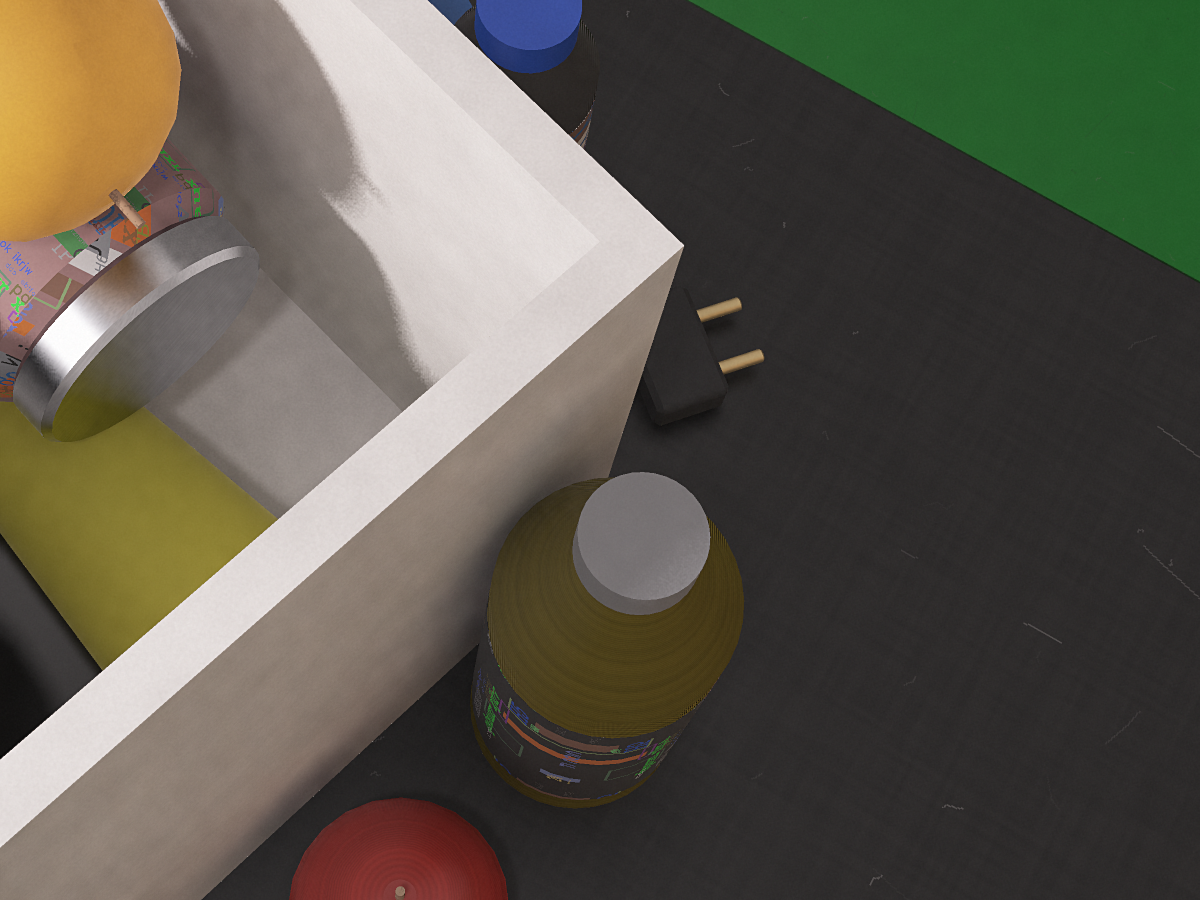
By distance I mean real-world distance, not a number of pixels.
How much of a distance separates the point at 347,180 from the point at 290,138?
0.079 feet

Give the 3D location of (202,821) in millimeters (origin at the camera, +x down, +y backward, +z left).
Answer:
(92, -513, 98)

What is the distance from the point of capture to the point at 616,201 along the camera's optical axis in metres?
0.442

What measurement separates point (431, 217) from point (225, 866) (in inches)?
8.00

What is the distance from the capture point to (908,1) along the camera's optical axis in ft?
5.821

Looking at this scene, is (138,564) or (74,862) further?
(138,564)

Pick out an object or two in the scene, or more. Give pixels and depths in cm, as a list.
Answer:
- bottle (602,637): 48.5 cm

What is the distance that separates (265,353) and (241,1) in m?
0.170

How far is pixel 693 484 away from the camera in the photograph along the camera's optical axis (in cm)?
65.7

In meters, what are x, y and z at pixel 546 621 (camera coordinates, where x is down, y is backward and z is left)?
(0.041, -0.492, 0.013)

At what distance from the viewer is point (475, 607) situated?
58.0 cm

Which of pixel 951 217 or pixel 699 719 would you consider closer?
pixel 699 719

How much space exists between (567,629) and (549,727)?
0.047 m

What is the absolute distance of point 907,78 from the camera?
1.749 metres

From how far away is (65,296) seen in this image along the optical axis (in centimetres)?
51.5

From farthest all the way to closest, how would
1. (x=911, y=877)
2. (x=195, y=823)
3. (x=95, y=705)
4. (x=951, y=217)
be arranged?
(x=951, y=217), (x=911, y=877), (x=195, y=823), (x=95, y=705)

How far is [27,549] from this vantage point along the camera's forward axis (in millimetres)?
572

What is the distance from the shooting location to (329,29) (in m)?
0.473
